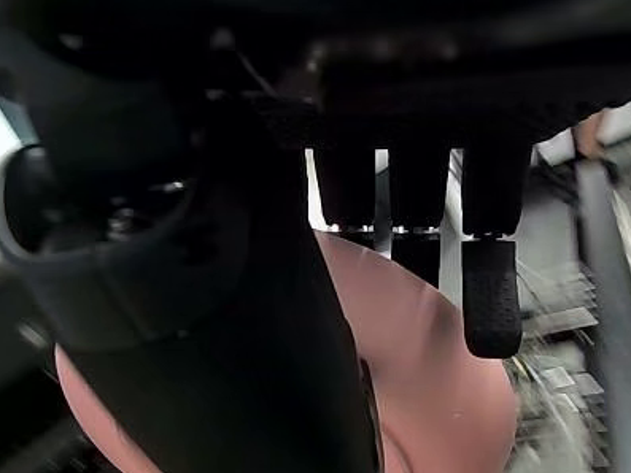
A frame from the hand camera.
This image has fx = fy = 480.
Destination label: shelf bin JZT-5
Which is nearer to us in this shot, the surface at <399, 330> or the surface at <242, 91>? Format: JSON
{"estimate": "surface at <242, 91>"}

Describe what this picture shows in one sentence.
A black robotic hand with several fingers is seen close up over a smooth, rounded pink object, with a blurry, cluttered background behind it.

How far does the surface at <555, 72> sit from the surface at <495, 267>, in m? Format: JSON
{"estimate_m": 0.068}

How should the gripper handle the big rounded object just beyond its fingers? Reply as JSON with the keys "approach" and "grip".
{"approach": "move in slowly and line the fingers up with an edge", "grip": "close gently and check it is steady before lifting"}

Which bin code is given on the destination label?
JZT-5

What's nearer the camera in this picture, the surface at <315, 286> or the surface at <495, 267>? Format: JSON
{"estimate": "surface at <315, 286>"}

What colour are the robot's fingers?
Black

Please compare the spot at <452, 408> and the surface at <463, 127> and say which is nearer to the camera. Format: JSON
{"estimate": "surface at <463, 127>"}

